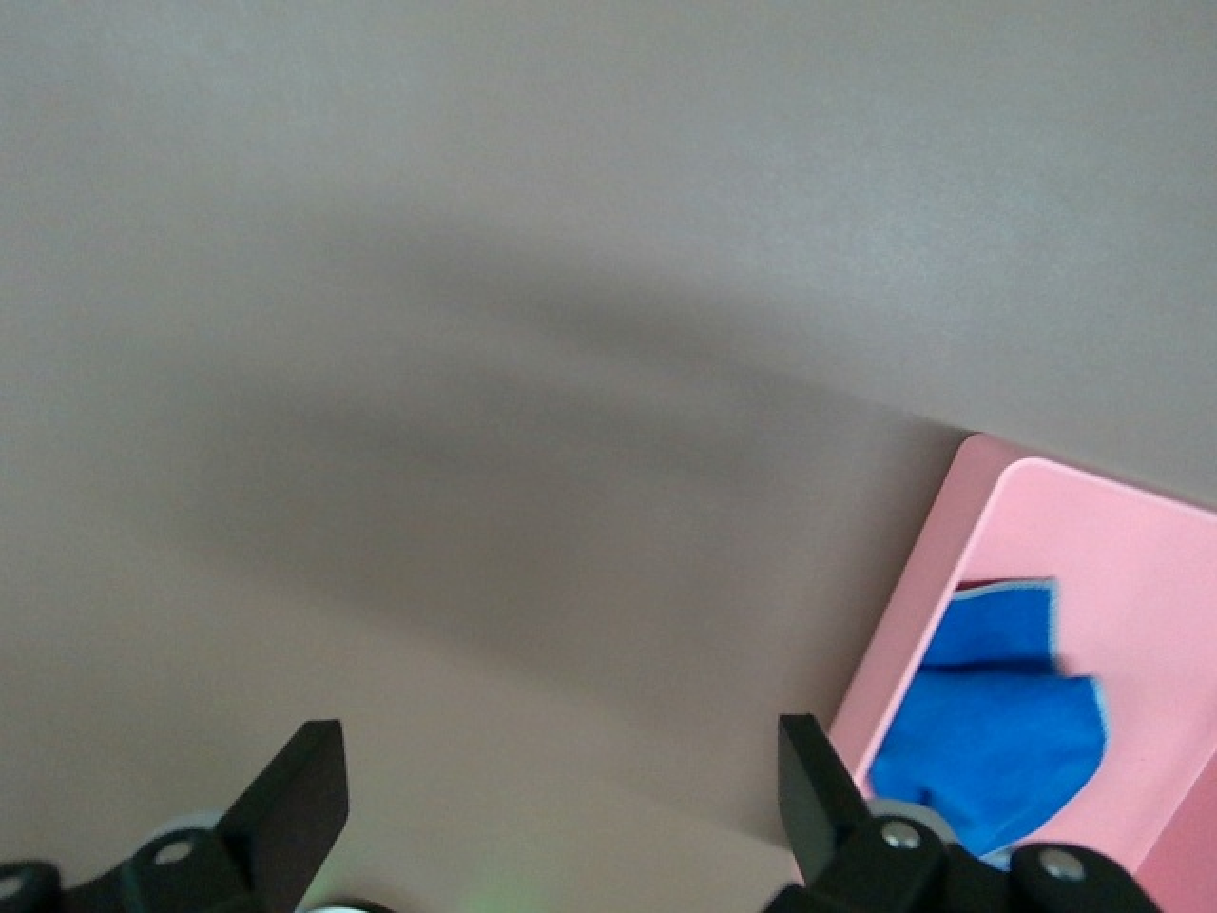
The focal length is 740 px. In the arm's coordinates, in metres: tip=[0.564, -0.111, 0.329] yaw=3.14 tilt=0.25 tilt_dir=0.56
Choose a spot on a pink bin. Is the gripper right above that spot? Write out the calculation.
Pink bin: pixel (1143, 571)
Going straight down, the gripper lands at: (698, 427)
Gap right in the image ≈ 0.275 m
Gap up in the image ≈ -0.083 m
Image right, in the arm's axes = (cos(yaw), sin(yaw)) = (cos(3.14), sin(3.14)) = (-1.000, 0.002)
Image up, in the arm's axes = (-sin(yaw), cos(yaw)) = (-0.002, -1.000)
Move = gap right · image right + gap up · image up = 0.275 · (-1.000, 0.002) + (-0.083) · (-0.002, -1.000) = (-0.275, 0.084) m
Goal = tip + move = (0.564, -0.111) + (-0.275, 0.084) = (0.289, -0.027) m
Distance to move = √((-0.275)² + 0.084²) = 0.288 m
Lined up (within 0.02 m)? 0.288 ≥ 0.02, so no
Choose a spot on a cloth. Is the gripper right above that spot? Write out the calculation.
Cloth: pixel (989, 723)
Going straight down, the gripper lands at: (698, 427)
Gap right in the image ≈ 0.182 m
Gap up in the image ≈ -0.166 m
Image right, in the arm's axes = (cos(yaw), sin(yaw)) = (cos(3.14), sin(3.14)) = (-1.000, 0.002)
Image up, in the arm's axes = (-sin(yaw), cos(yaw)) = (-0.002, -1.000)
Move = gap right · image right + gap up · image up = 0.182 · (-1.000, 0.002) + (-0.166) · (-0.002, -1.000) = (-0.182, 0.166) m
Goal = tip + move = (0.564, -0.111) + (-0.182, 0.166) = (0.382, 0.055) m
Distance to move = √((-0.182)² + 0.166²) = 0.246 m
Lined up (within 0.02 m)? 0.246 ≥ 0.02, so no
